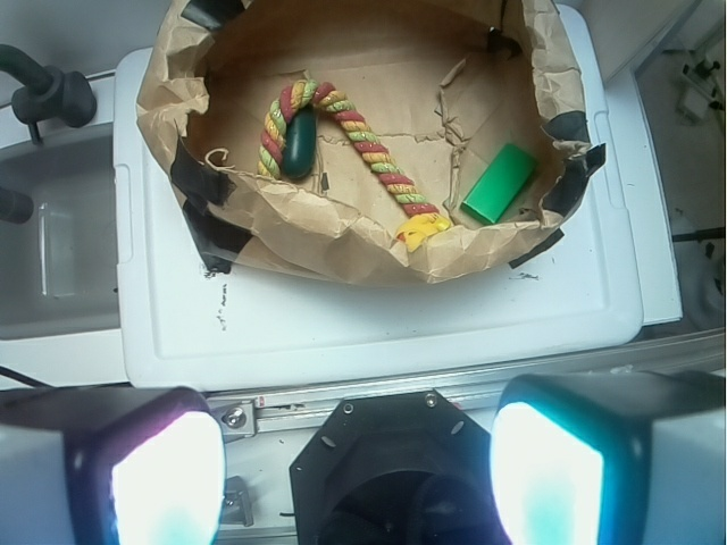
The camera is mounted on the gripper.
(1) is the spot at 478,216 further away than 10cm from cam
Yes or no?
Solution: yes
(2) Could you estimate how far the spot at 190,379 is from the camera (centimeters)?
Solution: I'd estimate 29cm.
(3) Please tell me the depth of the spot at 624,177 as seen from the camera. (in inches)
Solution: Estimated at 12in.
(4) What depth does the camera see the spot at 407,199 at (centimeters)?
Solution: About 29cm.
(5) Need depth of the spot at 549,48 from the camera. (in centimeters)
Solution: 20cm from the camera.
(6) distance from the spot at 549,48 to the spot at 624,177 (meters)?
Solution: 0.16m or so.
